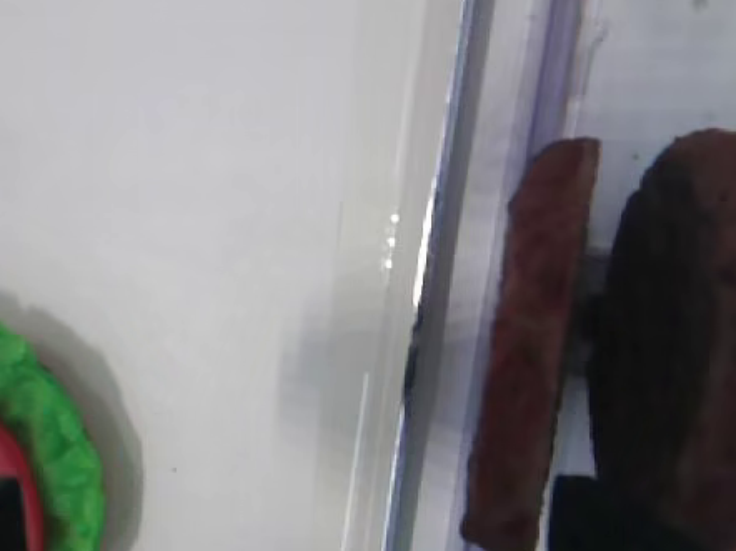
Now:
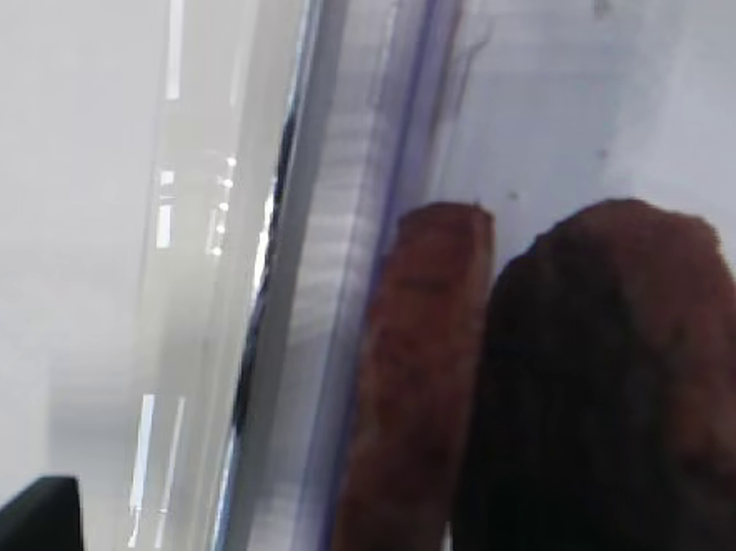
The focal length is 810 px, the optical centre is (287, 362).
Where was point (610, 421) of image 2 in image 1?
[686, 269]
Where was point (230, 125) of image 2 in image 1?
[403, 118]
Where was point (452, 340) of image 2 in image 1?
[565, 211]
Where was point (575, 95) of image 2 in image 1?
[680, 71]
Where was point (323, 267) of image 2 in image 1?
[478, 221]
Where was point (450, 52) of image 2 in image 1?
[574, 47]
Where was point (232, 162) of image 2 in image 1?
[405, 145]
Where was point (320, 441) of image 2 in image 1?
[479, 363]
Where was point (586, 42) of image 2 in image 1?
[687, 29]
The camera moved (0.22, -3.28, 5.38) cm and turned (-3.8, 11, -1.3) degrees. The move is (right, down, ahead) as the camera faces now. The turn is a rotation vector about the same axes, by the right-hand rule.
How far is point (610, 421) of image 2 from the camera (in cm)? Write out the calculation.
Same point in image 1: (686, 269)
Lens distortion: small
Corrected for the turn = (686, 269) rotated by (3.8, -11, 1.3) degrees = (512, 229)
Parallax in y = 229 - 421 = -192 px
Pixels from centre = 229 - 362 = -133 px
Depth = (focal length * move down - pixels from centre * move ahead) / parallax = (810 * (-3.28) - (-133) * 5.38) / (-192) = (-2656.8 - (-715.54)) / (-192) = -1941.26 / (-192) = 10.1 cm
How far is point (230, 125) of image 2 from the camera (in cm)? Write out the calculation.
Same point in image 1: (403, 118)
Lens distortion: small
Corrected for the turn = (403, 118) rotated by (3.8, -11, 1.3) degrees = (254, 62)
Parallax in y = 62 - 125 = -63 px
Pixels from centre = 62 - 362 = -300 px
Depth = (focal length * move down - pixels from centre * move ahead) / parallax = (810 * (-3.28) - (-300) * 5.38) / (-63) = (-2656.8 - (-1614)) / (-63) = -1042.8 / (-63) = 16.6 cm
